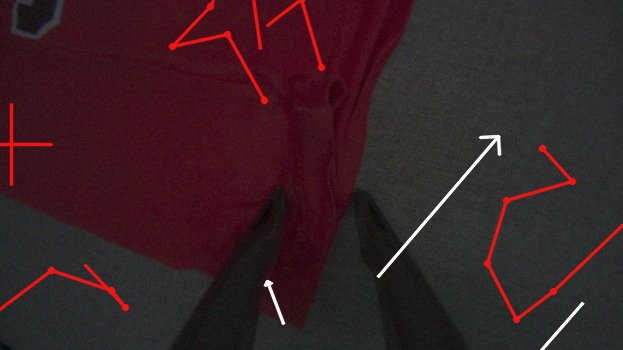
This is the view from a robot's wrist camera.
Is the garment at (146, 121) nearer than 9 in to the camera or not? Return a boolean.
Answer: True
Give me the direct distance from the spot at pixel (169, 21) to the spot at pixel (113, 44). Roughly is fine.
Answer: 1 in
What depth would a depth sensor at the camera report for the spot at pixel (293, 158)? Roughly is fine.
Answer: 4 in
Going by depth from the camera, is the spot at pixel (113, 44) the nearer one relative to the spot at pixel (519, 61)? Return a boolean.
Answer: False
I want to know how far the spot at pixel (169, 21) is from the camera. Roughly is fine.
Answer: 4 in
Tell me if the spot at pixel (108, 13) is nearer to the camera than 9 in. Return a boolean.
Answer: True
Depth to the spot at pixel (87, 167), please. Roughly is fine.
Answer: 5 in
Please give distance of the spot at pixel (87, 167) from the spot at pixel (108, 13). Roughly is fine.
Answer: 3 in
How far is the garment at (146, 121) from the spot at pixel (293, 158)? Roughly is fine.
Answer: 3 in
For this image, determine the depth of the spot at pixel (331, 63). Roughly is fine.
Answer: 4 in
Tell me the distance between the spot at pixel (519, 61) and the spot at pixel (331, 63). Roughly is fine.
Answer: 3 in
